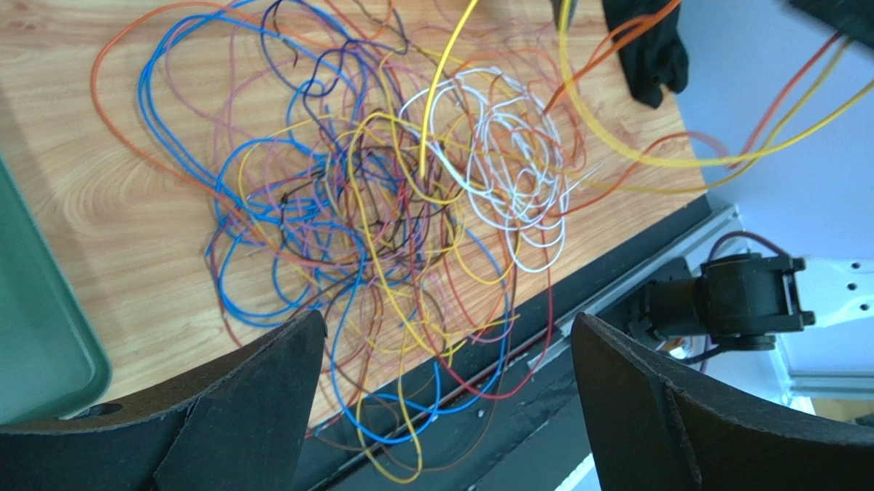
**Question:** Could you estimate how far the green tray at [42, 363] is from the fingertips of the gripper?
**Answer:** 8.5 inches

